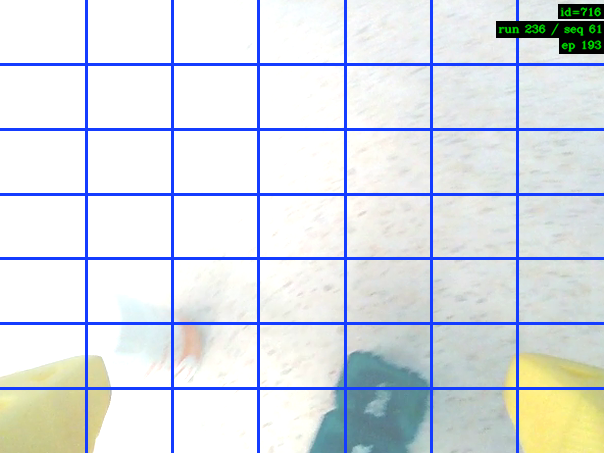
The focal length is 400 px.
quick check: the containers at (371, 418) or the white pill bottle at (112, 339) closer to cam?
the white pill bottle
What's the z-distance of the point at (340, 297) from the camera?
22.2 cm
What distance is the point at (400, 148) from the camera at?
25.1 cm
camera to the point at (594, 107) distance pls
24.1 cm
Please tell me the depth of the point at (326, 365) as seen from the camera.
21.0 cm
